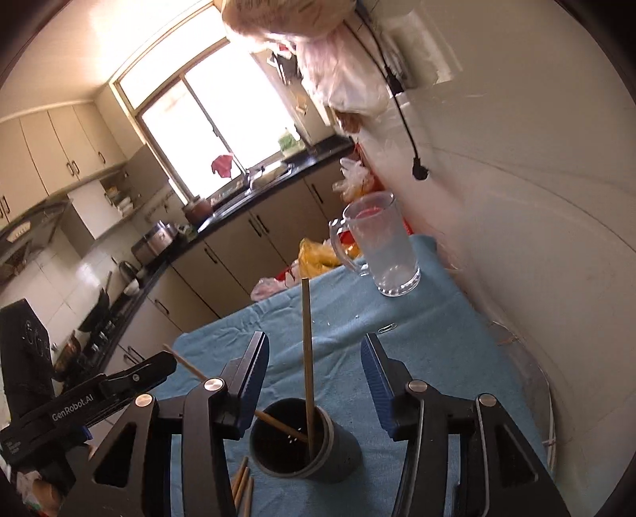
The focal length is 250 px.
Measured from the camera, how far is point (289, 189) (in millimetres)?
1309

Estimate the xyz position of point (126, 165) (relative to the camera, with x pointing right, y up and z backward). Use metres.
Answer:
(-1.657, 0.978, -1.527)

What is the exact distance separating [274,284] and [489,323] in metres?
0.74

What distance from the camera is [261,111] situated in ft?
5.04

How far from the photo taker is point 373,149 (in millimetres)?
850

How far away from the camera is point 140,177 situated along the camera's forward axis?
1620 millimetres

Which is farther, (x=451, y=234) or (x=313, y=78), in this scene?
(x=451, y=234)

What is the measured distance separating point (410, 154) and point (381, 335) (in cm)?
46.4

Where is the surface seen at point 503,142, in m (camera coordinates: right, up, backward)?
(0.230, 0.161, -0.194)

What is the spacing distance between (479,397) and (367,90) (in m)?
0.54

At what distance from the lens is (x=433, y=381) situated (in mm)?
246

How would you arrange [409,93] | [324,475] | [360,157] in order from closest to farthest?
[324,475]
[409,93]
[360,157]

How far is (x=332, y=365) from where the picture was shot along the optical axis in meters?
0.34

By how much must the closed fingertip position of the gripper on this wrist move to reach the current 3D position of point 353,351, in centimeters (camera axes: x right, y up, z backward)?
(5.7, -7.4, -21.1)

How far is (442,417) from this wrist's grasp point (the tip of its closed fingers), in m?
0.08

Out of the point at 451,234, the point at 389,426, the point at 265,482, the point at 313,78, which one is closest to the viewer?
the point at 389,426

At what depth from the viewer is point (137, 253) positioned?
143.6 cm

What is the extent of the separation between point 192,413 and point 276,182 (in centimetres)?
138.7

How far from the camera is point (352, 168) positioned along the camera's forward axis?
1.02m

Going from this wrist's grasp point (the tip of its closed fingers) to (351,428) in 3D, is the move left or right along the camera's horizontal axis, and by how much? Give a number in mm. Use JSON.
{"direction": "right", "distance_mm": 46}

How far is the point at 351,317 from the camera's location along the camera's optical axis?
0.40m

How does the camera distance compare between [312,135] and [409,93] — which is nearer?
[409,93]

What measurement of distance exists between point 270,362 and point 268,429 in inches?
7.70

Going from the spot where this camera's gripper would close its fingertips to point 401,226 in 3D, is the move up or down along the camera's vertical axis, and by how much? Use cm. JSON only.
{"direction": "up", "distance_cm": 10.5}

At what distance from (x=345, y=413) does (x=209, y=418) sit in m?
0.26

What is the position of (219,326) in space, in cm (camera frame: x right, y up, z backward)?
(-23.6, -12.8, -57.5)

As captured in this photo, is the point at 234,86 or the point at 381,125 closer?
the point at 381,125
